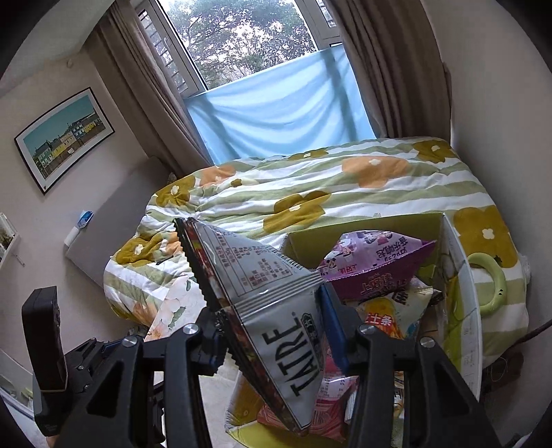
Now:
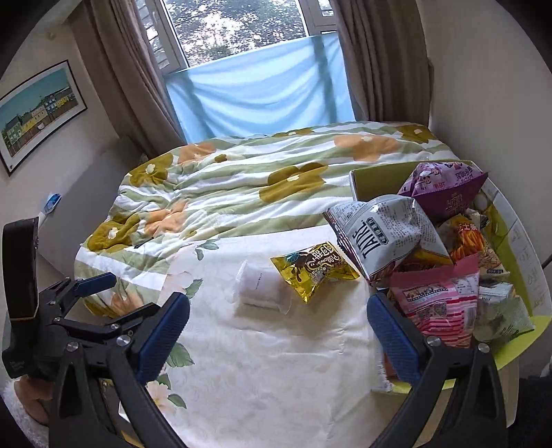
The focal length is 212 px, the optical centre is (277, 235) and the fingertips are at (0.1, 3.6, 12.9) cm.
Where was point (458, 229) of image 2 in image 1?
[364, 320]
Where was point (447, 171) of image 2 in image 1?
[363, 249]
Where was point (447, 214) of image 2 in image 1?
[365, 297]
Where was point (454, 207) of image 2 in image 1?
[378, 288]
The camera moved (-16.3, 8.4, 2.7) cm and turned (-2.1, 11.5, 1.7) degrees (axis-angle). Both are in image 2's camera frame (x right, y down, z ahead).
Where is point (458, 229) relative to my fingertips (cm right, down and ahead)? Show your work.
Match in image 1: (364, 320)
Lens distortion: too large to triangulate
Depth ≈ 18.4 cm
Right of the camera ≈ 21.8 cm
Down from the camera ≈ -0.7 cm
From the fingertips = (right, down, depth) − fingertips = (21.8, -0.7, 18.4) − (0.1, 3.6, 12.9) = (21.7, -4.3, 5.5) cm
Between the fingers? no
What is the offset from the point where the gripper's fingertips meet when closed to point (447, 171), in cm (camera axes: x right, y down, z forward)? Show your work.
Match in image 1: (363, 249)
Lens distortion: too large to triangulate
Depth ≈ 18.5 cm
Right of the camera ≈ 20.6 cm
Down from the camera ≈ -7.7 cm
From the fingertips = (right, down, depth) − fingertips = (20.6, -7.7, 18.5) − (0.1, 3.6, 12.9) = (20.5, -11.3, 5.6) cm
Between the fingers? no
